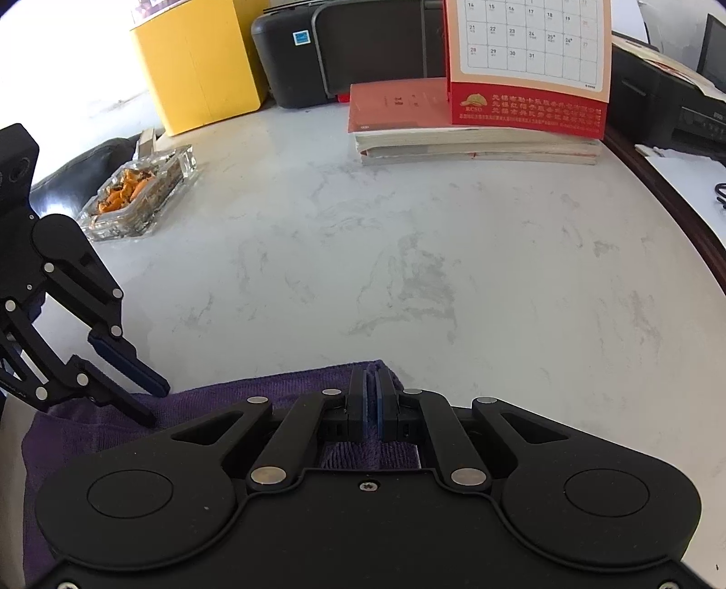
camera-to-red desk calendar distance: 24.1 cm
pixel of the black printer: (x=345, y=50)
the spot at (x=377, y=238) ↔ the yellow box at (x=195, y=64) distance: 46.1 cm
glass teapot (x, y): Not found
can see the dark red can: No
